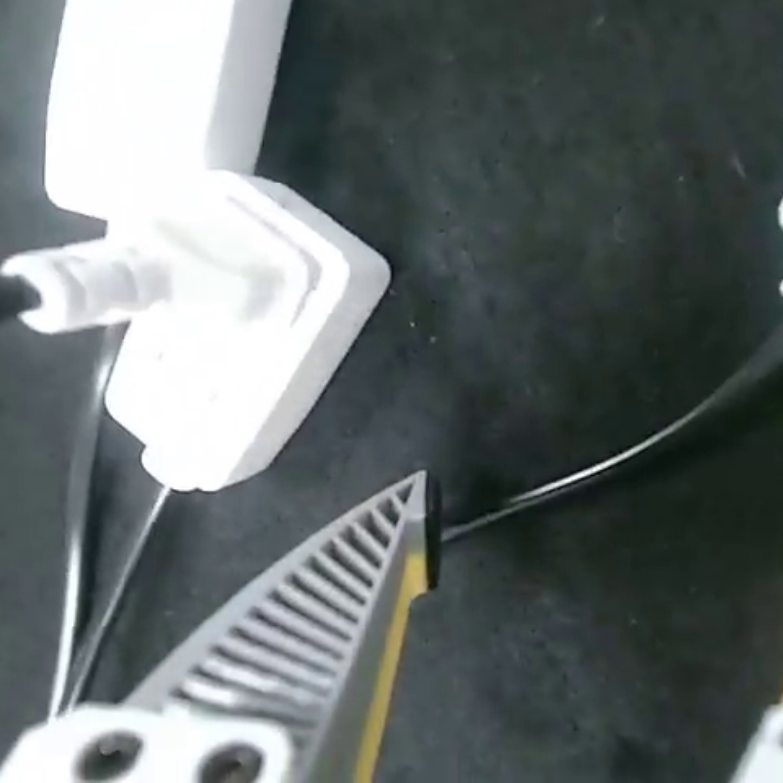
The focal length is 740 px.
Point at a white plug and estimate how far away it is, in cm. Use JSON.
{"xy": [248, 294], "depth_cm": 10.2}
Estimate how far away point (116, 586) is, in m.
0.144
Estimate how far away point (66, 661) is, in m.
0.153
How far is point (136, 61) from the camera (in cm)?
11.3
